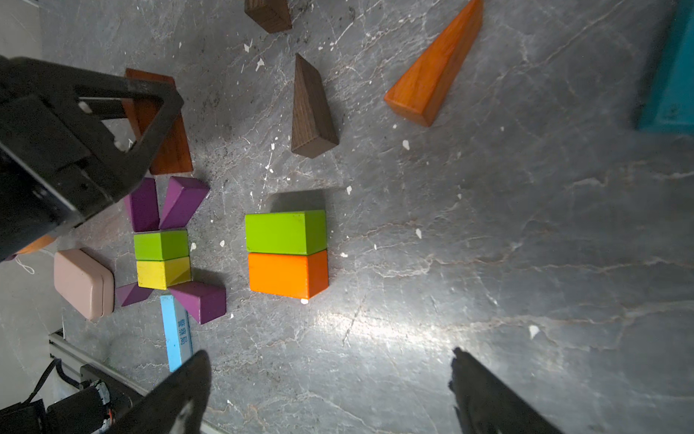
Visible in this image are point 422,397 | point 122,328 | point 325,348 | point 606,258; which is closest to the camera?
point 606,258

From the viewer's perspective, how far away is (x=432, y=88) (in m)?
0.137

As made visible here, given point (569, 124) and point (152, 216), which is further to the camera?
point (152, 216)

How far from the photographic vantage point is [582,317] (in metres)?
0.137

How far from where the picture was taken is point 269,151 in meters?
0.226

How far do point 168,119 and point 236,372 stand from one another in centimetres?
23.3

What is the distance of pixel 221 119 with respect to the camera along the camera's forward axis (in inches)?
9.91

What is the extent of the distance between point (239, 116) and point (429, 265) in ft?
0.699

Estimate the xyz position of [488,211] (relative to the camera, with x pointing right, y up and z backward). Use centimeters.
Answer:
(8.4, 0.3, -15.3)

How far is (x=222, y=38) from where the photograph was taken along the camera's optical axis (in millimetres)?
247

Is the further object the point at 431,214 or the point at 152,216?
the point at 152,216

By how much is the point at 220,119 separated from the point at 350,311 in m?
0.217

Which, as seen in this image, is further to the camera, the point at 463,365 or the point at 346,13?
the point at 346,13

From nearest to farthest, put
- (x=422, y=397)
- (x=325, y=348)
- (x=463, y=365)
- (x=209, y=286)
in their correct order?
(x=463, y=365), (x=422, y=397), (x=325, y=348), (x=209, y=286)

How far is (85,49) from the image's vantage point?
1.265 ft

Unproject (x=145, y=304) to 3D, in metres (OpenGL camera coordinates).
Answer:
(-0.282, -0.113, -0.336)

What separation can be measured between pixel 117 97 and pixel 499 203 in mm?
235

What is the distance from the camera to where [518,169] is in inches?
5.76

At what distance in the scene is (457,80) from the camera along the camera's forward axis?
0.518 ft

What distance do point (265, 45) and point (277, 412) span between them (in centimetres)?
31.8

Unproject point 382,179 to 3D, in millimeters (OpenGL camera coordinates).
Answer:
(25, 25, -181)

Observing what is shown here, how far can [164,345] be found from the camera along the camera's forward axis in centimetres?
31.9

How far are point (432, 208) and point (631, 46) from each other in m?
0.113
